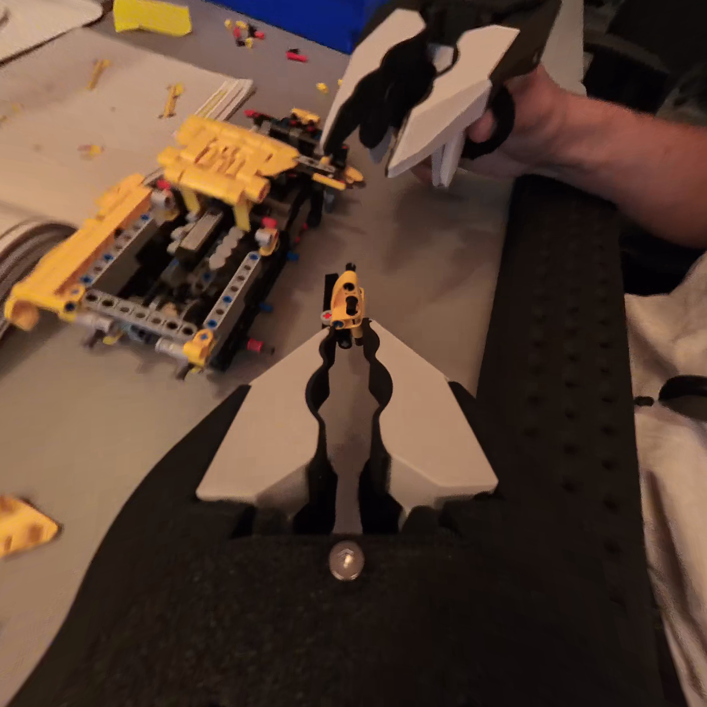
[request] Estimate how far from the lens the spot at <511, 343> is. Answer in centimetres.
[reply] 20.2cm
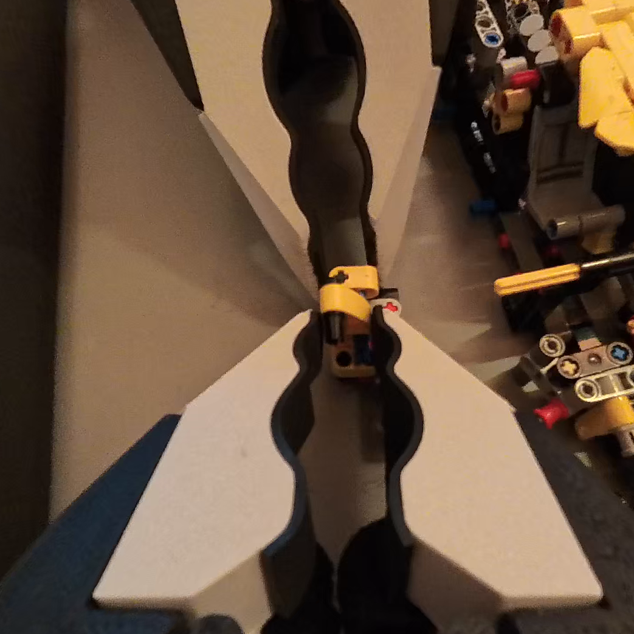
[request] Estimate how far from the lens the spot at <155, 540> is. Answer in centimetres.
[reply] 7.0cm
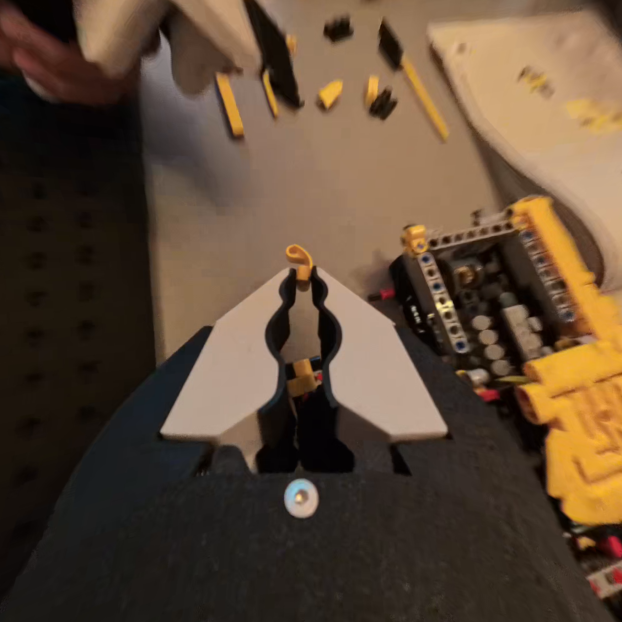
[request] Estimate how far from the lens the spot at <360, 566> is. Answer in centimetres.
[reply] 4.4cm
